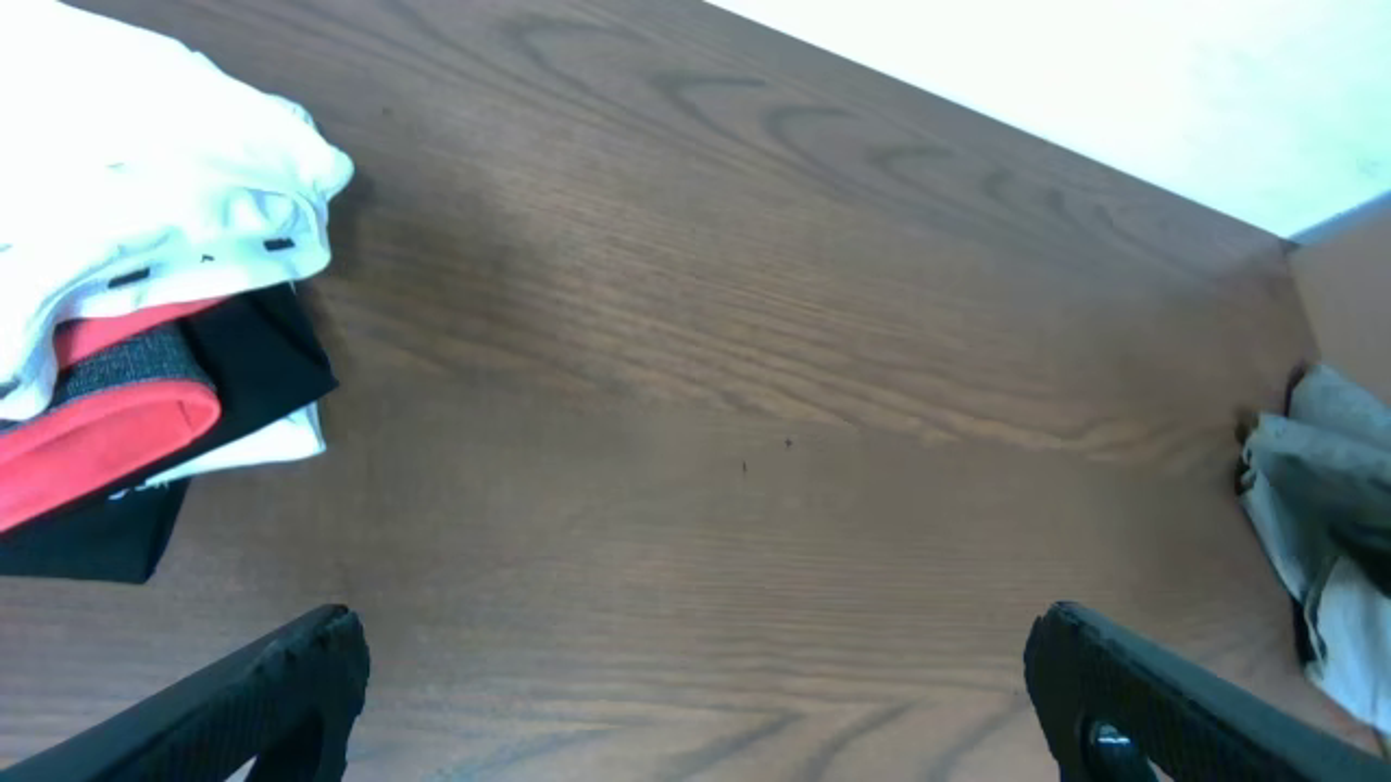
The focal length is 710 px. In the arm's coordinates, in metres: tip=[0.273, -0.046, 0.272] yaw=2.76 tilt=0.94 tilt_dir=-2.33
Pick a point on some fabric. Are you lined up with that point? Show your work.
Fabric: at (138, 405)
Going straight down, the gripper lands at: (422, 669)
Offset right in the image ~ -0.113 m
Offset up in the image ~ 0.078 m
Image right, in the arm's axes = (cos(yaw), sin(yaw)) = (cos(2.76), sin(2.76)) = (-0.928, 0.372)
Image up, in the arm's axes = (-sin(yaw), cos(yaw)) = (-0.372, -0.928)
Move = offset right * image right + offset up * image up = -0.113 * (-0.928, 0.372) + 0.078 * (-0.372, -0.928) = (0.076, -0.114) m
New position = tip + move = (0.273, -0.046) + (0.076, -0.114) = (0.349, -0.160) m
Distance to move = sqrt(0.076**2 + (-0.114)**2) = 0.137 m
Lined up (within 0.02 m)? 0.137 >= 0.02, so no
